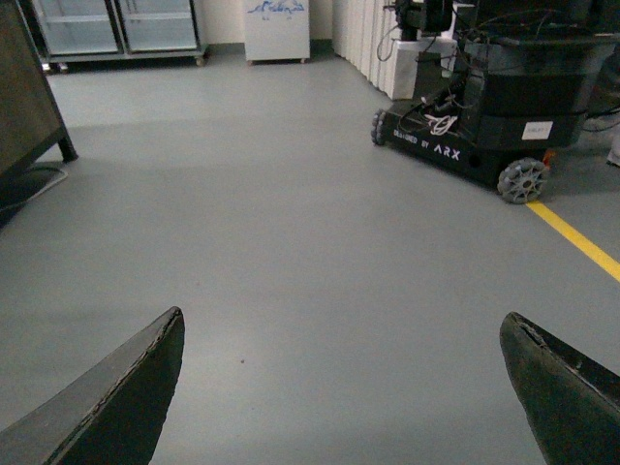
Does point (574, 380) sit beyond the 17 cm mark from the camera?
Nope
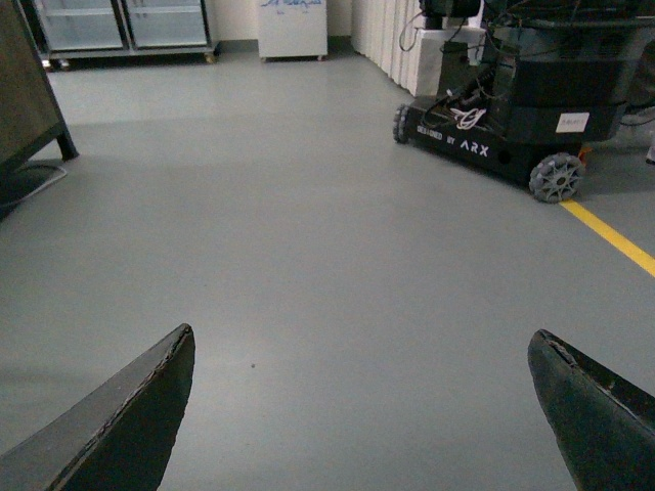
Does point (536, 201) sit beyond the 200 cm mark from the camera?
Nope
